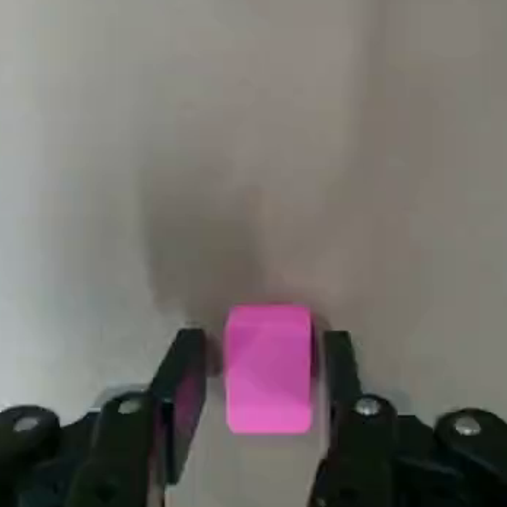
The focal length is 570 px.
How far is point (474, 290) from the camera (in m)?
0.157
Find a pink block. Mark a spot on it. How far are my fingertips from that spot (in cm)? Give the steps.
Where the fingertips would meet: at (265, 359), depth ≈ 15.6 cm
Pink block: at (268, 338), depth ≈ 15.0 cm
Forward = object depth - fingertip depth = 15.0 - 15.6 = -0.6 cm
Right of the fingertips ≈ 0.1 cm
Down from the fingertips ≈ -0.7 cm
Straight-line distance = √(forward² + right² + down²) = √((-0.6)² + 0.1² + (-0.7)²) = 0.9 cm
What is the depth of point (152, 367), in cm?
16.4
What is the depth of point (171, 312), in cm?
16.0
